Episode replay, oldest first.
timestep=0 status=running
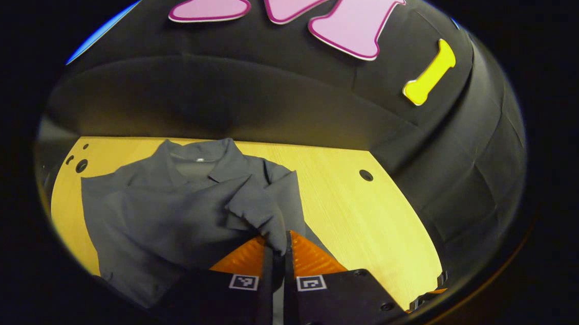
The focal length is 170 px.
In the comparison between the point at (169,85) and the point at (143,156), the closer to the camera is the point at (169,85).
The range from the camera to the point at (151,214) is 17 cm.
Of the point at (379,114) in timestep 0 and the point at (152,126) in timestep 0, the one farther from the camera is the point at (379,114) in timestep 0.
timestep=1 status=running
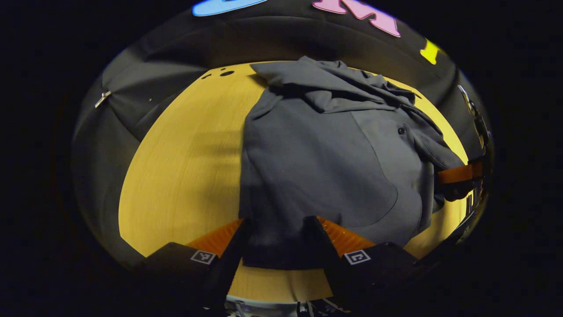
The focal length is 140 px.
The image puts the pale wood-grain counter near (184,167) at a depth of 19 cm.
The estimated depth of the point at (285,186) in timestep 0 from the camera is 29 cm.
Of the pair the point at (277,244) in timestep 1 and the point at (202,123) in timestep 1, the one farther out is the point at (202,123) in timestep 1.
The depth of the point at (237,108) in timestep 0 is 29 cm.
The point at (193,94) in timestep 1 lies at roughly 32 cm from the camera.
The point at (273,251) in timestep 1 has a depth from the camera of 12 cm.
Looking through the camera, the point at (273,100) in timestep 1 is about 26 cm away.
